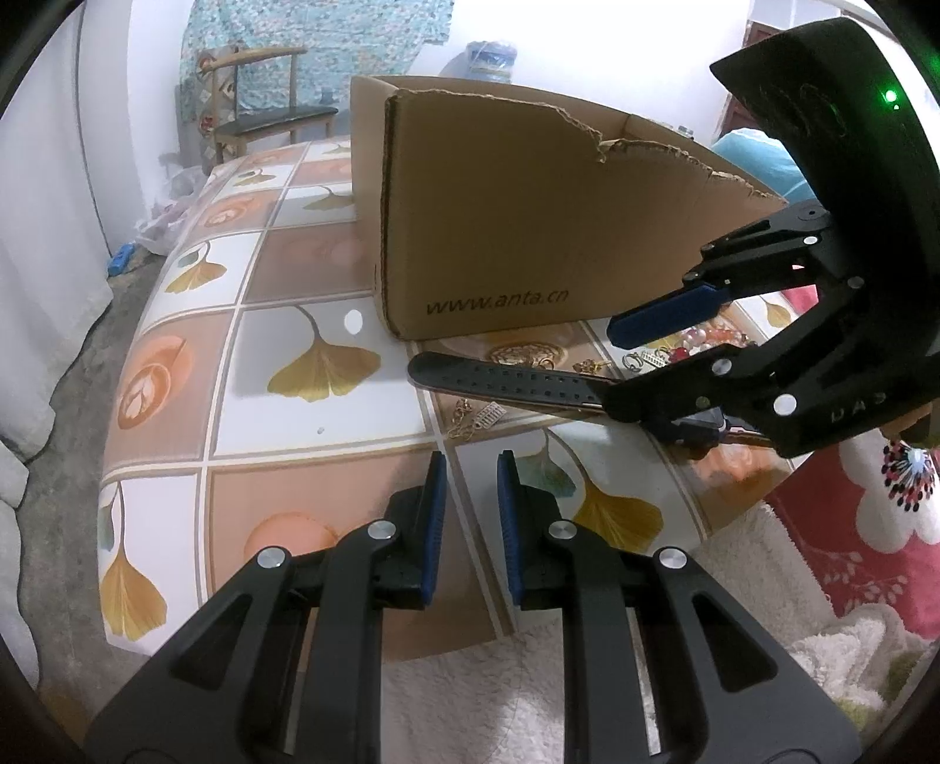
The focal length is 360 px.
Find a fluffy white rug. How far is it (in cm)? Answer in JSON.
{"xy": [527, 676], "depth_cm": 8.6}
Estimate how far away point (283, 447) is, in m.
0.13
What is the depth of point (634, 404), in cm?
15.1
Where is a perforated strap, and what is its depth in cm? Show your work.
Pixel: (506, 378)
Edge pixels: (407, 370), (602, 399)
Size in pixels = sqrt((602 - 407)^2 + (399 - 370)^2) = 197 px
Real size ≈ 9.1 cm
Depth = focal length * real size / size in pixels = 360 * 9.1 / 197 = 16.6 cm
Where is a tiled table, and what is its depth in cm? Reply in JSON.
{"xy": [292, 281], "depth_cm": 19.4}
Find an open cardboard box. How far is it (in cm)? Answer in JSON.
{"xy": [527, 224], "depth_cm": 14.0}
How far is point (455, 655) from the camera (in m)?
0.09
